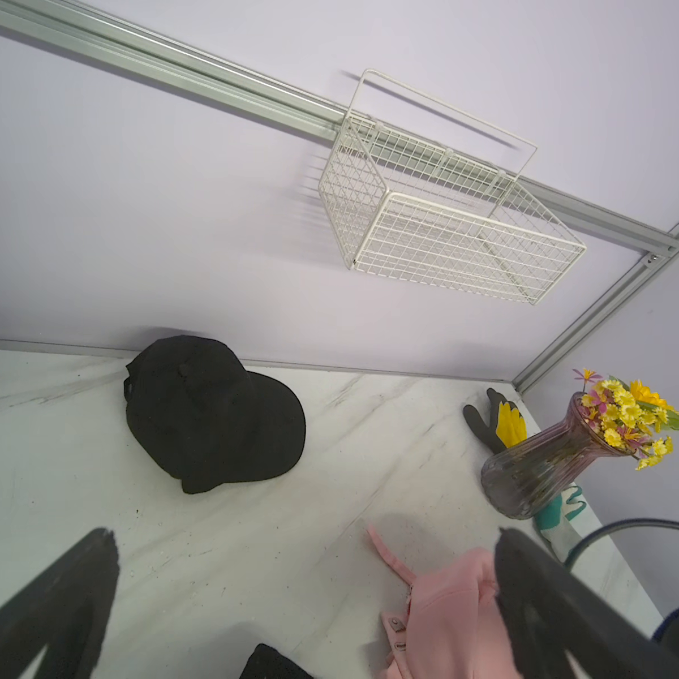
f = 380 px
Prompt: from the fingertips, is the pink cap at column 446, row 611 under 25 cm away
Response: no

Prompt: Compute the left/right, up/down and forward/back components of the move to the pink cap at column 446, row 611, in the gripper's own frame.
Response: 14.7 cm to the right, 35.0 cm down, 18.0 cm forward

